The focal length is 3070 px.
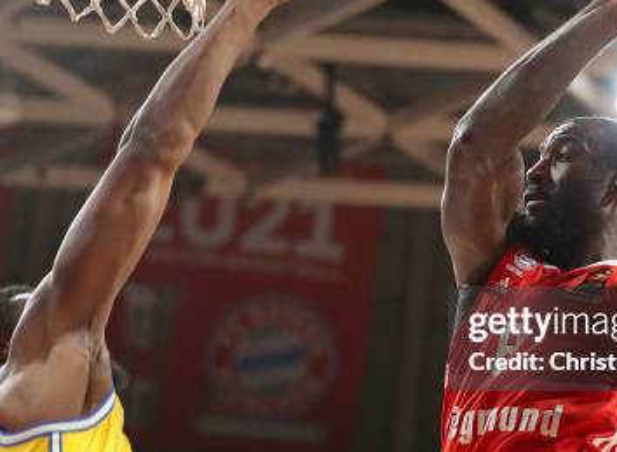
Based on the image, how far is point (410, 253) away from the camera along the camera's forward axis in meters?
33.7

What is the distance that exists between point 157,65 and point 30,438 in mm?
16693

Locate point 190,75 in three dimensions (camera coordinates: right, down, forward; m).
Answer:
(-0.24, -0.30, 6.23)

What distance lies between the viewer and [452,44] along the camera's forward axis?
782 inches

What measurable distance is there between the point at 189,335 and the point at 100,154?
2132 millimetres

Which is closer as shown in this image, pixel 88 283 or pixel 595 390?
pixel 88 283

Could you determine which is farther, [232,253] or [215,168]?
[232,253]

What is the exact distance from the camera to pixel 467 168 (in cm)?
773

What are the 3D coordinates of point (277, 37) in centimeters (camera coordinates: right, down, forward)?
(-20, -121, 1971)

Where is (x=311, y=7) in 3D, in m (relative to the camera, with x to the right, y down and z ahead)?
(0.02, -1.40, 19.72)

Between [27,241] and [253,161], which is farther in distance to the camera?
[27,241]

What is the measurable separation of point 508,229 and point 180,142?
186 centimetres

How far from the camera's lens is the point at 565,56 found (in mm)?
7677

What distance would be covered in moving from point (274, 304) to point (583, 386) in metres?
23.6

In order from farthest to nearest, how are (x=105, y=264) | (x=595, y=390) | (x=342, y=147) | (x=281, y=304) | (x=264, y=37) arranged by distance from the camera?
1. (x=281, y=304)
2. (x=342, y=147)
3. (x=264, y=37)
4. (x=595, y=390)
5. (x=105, y=264)

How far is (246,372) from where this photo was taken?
101 ft

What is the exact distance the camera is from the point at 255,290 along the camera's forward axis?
101 ft

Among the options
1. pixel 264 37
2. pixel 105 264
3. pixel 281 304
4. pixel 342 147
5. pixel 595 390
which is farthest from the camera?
pixel 281 304

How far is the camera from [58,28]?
65.7 ft

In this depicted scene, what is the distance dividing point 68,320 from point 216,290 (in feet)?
80.8

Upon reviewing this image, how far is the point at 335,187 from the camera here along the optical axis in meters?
26.6

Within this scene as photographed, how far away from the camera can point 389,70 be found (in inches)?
913

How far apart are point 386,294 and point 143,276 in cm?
404
